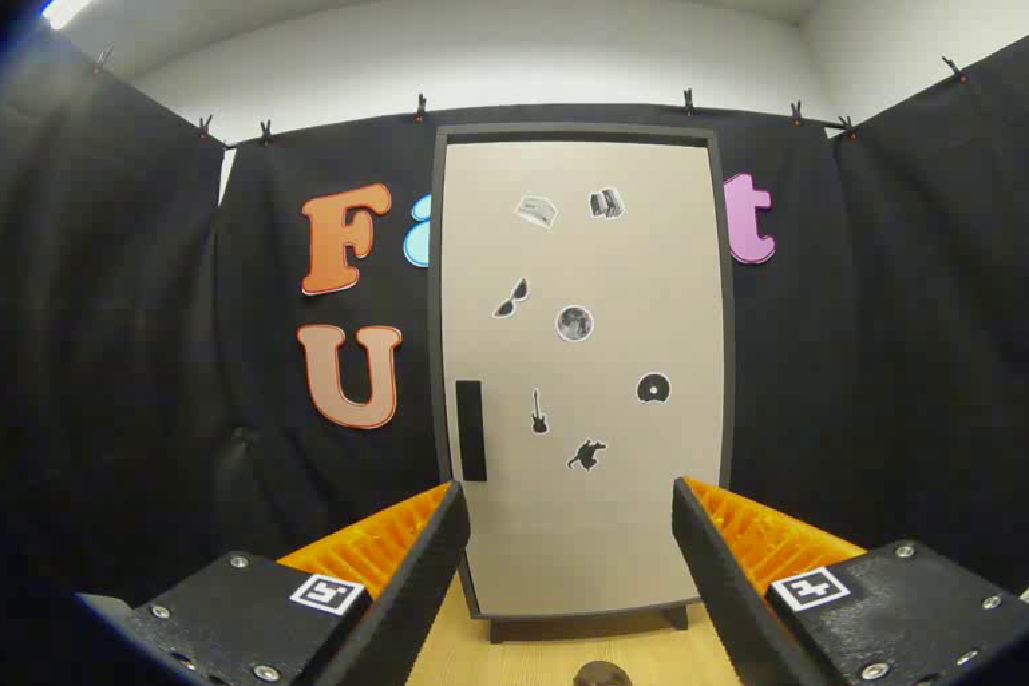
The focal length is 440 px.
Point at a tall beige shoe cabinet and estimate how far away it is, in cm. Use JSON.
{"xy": [584, 369], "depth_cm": 38.2}
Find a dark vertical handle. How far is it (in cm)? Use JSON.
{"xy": [469, 429], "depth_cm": 36.5}
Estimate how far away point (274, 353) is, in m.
0.82
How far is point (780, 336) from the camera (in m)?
0.97
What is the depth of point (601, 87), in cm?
124.9
